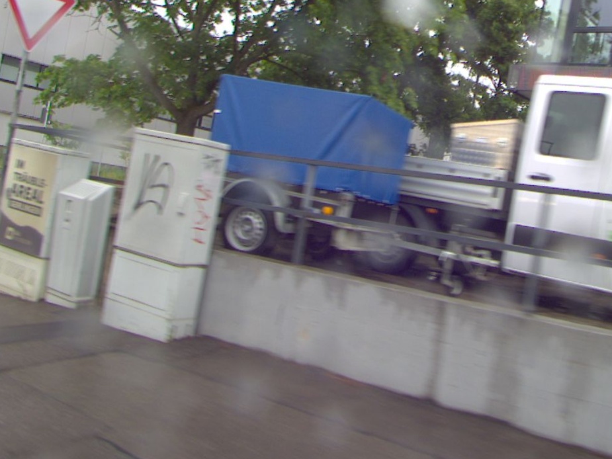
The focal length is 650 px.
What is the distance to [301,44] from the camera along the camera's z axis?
447 inches

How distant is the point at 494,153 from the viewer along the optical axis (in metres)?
6.50

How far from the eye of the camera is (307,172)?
5.95 m

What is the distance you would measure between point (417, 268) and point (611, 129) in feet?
10.9

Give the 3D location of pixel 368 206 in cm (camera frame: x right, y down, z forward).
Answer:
(60, -22, 611)

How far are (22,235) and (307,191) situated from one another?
2859 millimetres

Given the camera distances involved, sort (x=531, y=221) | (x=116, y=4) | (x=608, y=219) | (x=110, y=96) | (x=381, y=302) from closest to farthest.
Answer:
(x=381, y=302) < (x=608, y=219) < (x=531, y=221) < (x=116, y=4) < (x=110, y=96)

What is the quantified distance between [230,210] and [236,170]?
42 cm

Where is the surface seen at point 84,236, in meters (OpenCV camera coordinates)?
(-1.91, 0.05, 6.13)

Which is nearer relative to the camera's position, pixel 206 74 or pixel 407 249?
pixel 407 249

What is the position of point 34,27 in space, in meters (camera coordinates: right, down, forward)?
(-3.02, -2.21, 7.92)

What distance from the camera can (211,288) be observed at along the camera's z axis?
5612 mm

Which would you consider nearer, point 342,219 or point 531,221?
point 342,219

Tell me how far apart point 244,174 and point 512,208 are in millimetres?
2702

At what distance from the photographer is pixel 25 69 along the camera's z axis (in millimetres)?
39765

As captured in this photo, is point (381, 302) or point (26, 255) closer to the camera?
point (381, 302)

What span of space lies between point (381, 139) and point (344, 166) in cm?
51

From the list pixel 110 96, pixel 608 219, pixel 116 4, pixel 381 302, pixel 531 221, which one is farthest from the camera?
pixel 110 96

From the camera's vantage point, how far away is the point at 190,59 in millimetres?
11707

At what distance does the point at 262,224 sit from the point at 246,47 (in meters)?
7.97

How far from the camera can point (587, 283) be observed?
5.82 m

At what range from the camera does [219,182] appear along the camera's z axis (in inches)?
215

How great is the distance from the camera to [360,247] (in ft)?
20.5
